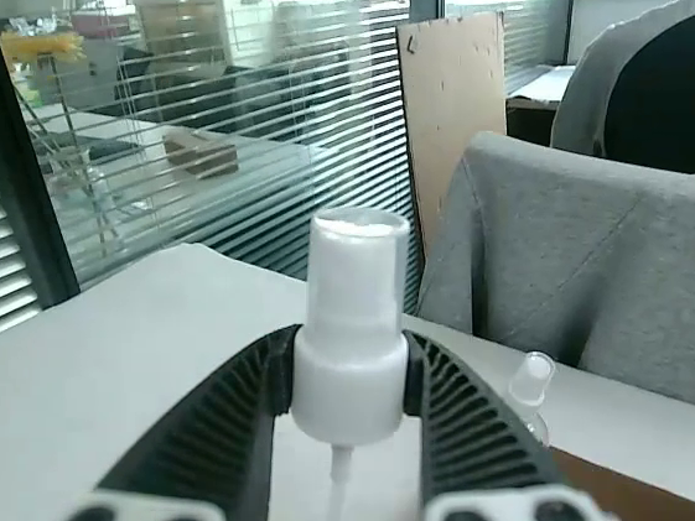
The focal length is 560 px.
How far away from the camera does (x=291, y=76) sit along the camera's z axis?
1059 mm

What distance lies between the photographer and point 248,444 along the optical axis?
93mm

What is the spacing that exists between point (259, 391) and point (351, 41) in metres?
1.166

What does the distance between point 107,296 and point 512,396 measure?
0.563m

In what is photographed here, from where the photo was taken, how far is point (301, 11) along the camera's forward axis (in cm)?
104.2

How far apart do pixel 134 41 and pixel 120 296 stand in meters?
0.368

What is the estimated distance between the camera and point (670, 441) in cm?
45.5

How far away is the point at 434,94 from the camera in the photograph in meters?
1.203

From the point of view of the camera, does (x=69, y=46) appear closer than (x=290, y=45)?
Yes

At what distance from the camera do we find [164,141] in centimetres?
87.7

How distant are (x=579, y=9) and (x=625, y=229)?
6.581 feet

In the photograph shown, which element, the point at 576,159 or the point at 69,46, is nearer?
the point at 576,159

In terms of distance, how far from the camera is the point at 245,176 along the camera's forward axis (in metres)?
1.020

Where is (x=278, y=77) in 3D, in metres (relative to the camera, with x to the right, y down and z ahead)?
(-0.127, -0.338, 1.031)

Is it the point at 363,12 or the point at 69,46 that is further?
the point at 363,12

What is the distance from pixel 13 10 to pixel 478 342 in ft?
2.188

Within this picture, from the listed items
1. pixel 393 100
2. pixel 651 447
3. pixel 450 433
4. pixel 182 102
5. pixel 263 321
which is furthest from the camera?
pixel 393 100

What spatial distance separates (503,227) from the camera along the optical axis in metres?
0.543

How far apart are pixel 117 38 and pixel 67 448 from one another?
22.02 inches

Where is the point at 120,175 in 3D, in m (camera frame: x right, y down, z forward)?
(-0.332, -0.125, 0.831)

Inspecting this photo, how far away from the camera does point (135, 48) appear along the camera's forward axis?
2.654 ft

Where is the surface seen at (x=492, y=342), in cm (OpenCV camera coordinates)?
(15.6, 8.8, 59.7)

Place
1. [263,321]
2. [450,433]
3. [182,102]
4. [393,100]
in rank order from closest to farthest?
[450,433] < [263,321] < [182,102] < [393,100]
